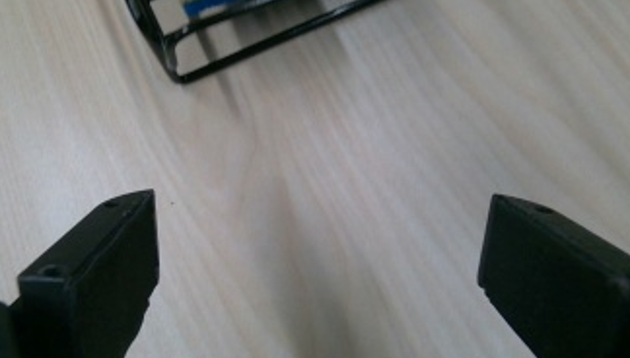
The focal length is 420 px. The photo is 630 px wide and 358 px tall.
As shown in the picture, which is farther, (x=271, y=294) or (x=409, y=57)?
(x=409, y=57)

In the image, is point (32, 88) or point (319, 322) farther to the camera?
point (32, 88)

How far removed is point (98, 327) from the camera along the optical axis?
0.066 m

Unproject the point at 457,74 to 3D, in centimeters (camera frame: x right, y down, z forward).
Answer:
(5.9, -4.3, 18.1)

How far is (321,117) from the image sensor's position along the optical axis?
174 millimetres

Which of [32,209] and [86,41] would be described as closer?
[32,209]

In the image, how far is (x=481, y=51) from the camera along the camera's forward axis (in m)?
0.185

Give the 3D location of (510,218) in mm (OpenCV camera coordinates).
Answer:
(39, 8, 88)

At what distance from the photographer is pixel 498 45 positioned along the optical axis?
186mm

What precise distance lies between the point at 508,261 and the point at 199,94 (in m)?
0.133

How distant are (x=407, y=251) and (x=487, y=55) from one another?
0.091 metres

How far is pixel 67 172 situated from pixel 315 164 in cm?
10.2

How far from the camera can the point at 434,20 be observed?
0.188 m

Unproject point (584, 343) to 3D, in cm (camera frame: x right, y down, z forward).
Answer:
(4.3, 2.6, 7.1)

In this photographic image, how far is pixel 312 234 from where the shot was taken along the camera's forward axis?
0.526 ft

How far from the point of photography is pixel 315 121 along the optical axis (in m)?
0.173

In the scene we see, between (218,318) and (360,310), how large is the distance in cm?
5.2

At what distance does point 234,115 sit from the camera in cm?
17.2

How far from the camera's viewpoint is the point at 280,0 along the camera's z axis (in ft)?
0.615

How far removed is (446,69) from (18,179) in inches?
7.20

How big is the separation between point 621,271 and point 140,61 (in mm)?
177
